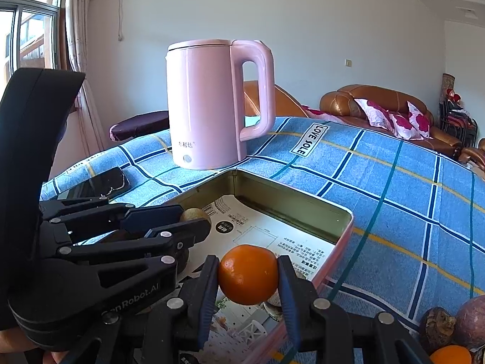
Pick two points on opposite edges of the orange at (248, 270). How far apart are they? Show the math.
True size ≈ 3.2 cm
Edges: (248, 244), (248, 305)
Apparent size = 305 - 244 = 61 px
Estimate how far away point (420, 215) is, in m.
0.222
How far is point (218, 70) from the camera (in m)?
0.280
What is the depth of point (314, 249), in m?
0.199
